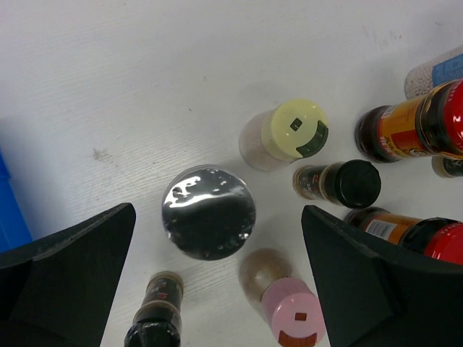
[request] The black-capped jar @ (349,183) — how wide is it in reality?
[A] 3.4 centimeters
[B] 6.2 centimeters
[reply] A
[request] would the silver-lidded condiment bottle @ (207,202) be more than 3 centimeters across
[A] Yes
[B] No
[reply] A
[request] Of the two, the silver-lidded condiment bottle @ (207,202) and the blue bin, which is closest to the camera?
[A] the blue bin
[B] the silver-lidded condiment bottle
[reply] B
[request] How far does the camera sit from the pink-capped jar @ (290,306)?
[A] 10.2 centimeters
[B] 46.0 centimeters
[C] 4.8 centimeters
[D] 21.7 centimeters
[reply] D
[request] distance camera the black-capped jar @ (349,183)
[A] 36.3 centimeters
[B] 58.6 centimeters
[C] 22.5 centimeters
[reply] C
